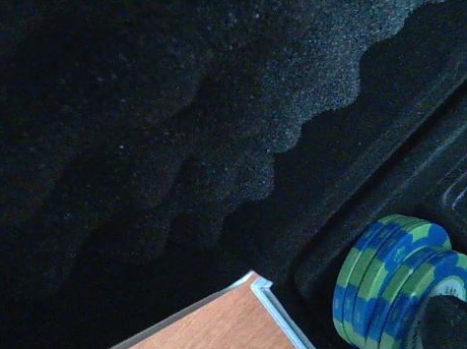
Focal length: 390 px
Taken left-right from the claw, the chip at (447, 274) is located 0.051 m to the right.
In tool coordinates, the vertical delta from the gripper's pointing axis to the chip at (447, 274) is 0.009 m up.
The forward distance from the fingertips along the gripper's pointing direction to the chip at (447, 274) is 0.006 m.
